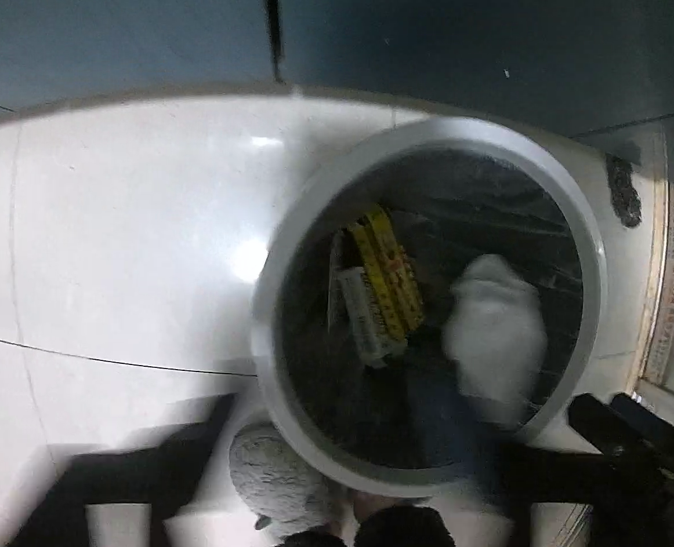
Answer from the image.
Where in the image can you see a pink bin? not in frame
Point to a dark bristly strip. x=623, y=193
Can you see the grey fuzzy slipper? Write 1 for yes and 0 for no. 1
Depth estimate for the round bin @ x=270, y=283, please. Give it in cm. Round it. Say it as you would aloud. nineteen centimetres
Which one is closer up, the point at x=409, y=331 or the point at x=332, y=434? the point at x=332, y=434
